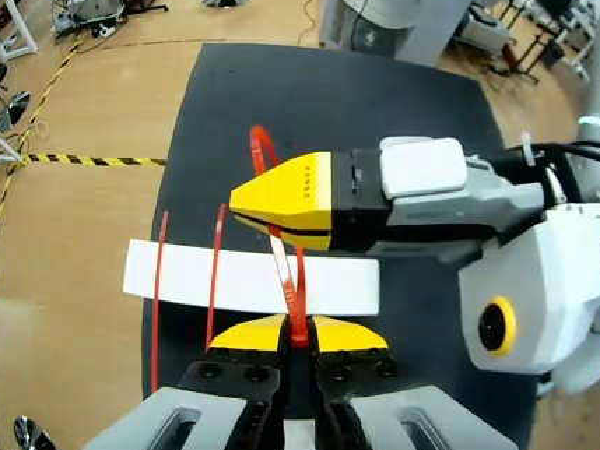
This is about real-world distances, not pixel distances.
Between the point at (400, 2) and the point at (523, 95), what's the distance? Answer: 2.1 meters.
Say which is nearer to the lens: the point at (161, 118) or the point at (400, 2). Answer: The point at (400, 2).
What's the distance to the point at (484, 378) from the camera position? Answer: 0.4 meters.
